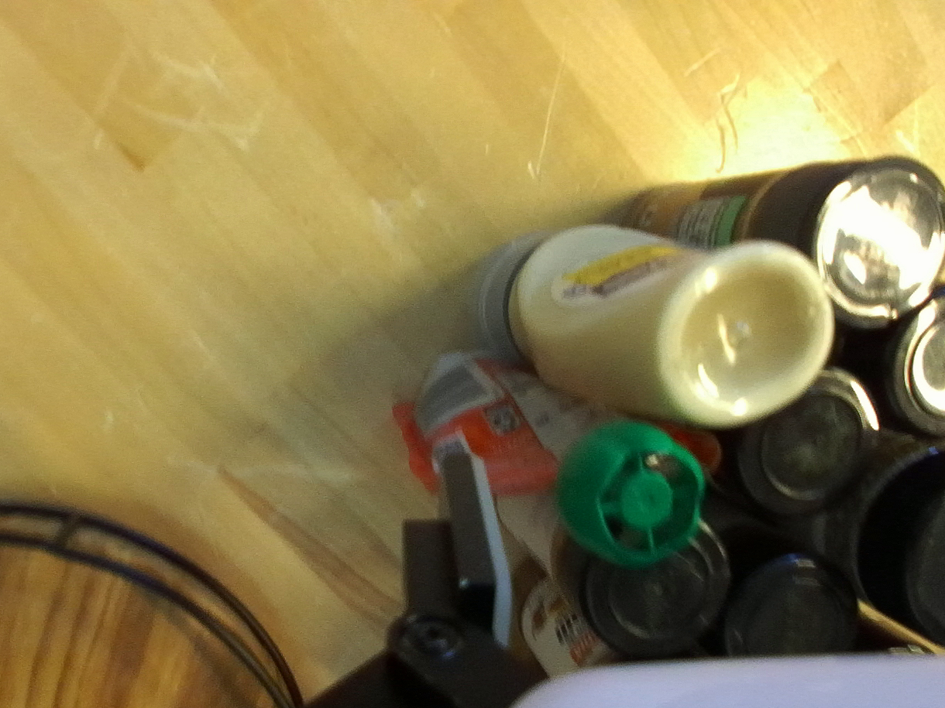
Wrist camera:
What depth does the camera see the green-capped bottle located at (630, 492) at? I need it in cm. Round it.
Approximately 18 cm

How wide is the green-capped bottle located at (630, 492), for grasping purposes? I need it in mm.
Approximately 33 mm

